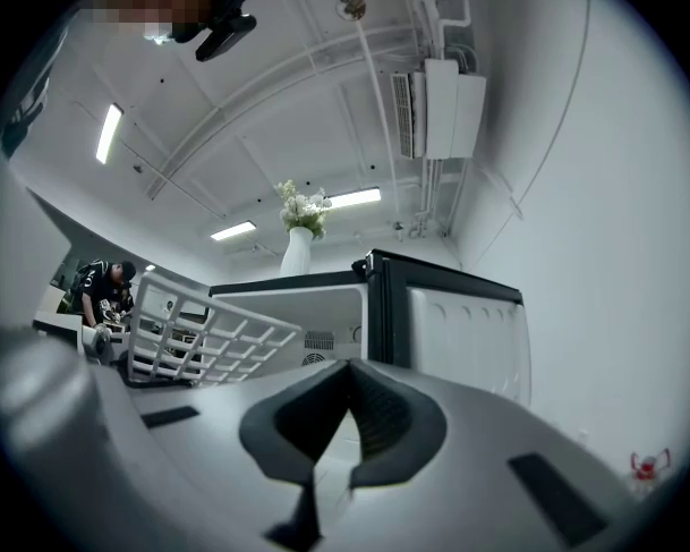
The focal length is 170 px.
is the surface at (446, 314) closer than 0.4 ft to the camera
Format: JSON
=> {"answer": false}
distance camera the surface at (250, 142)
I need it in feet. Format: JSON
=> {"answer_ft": 6.0}
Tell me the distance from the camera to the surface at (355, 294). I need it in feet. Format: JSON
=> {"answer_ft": 0.8}
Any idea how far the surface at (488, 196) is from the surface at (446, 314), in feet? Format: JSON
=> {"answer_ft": 7.5}
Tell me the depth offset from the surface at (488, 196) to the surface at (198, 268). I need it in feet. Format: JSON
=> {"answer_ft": 6.7}
